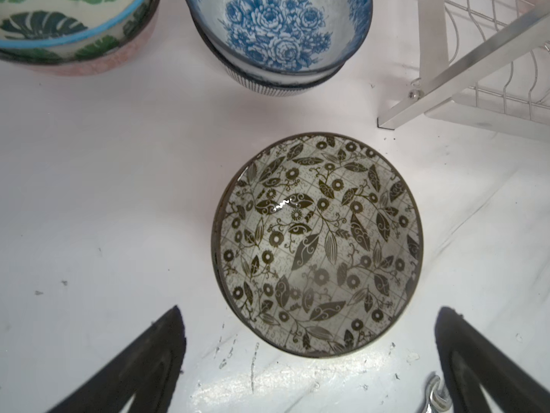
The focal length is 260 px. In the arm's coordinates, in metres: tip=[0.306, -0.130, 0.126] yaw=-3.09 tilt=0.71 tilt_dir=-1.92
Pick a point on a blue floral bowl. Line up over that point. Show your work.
Blue floral bowl: at (282, 12)
Where the gripper would land: (272, 280)
Error right in the image ~ 0.003 m
Error up in the image ~ 0.188 m
Image right, in the arm's axes = (cos(yaw), sin(yaw)) = (cos(-3.09), sin(-3.09)) = (-0.999, -0.052)
Image up, in the arm's axes = (-sin(yaw), cos(yaw)) = (0.052, -0.999)
Move = error right * image right + error up * image up = 0.003 * (-0.999, -0.052) + 0.188 * (0.052, -0.999) = (0.007, -0.188) m
Target = tip + move = (0.306, -0.130) + (0.007, -0.188) = (0.313, -0.318) m
Length of the move = sqrt(0.007**2 + (-0.188)**2) = 0.188 m
Lined up before moving (within 0.02 m)? 0.188 >= 0.02, so no
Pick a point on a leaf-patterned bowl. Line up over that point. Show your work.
Leaf-patterned bowl: at (318, 241)
Where the gripper would land: (272, 280)
Error right in the image ~ 0.033 m
Error up in the image ~ 0.022 m
Image right, in the arm's axes = (cos(yaw), sin(yaw)) = (cos(-3.09), sin(-3.09)) = (-0.999, -0.052)
Image up, in the arm's axes = (-sin(yaw), cos(yaw)) = (0.052, -0.999)
Move = error right * image right + error up * image up = 0.033 * (-0.999, -0.052) + 0.022 * (0.052, -0.999) = (-0.032, -0.024) m
Target = tip + move = (0.306, -0.130) + (-0.032, -0.024) = (0.274, -0.154) m
Length of the move = sqrt((-0.032)**2 + (-0.024)**2) = 0.040 m
Lined up before moving (within 0.02 m)? 0.040 >= 0.02, so no
